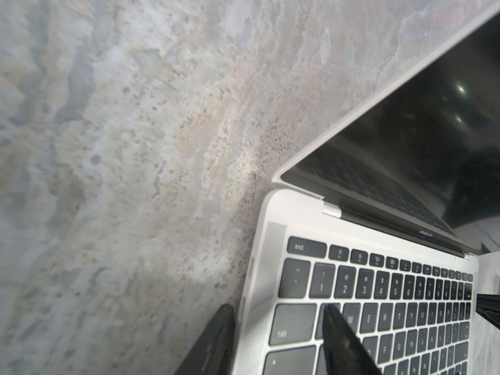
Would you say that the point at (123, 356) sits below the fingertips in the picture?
Yes.
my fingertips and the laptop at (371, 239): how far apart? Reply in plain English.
Measured at the fingertips, my distance to the laptop at (371, 239) is 7.5 cm.
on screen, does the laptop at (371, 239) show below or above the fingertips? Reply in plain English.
The laptop at (371, 239) appears above the fingertips in the picture.
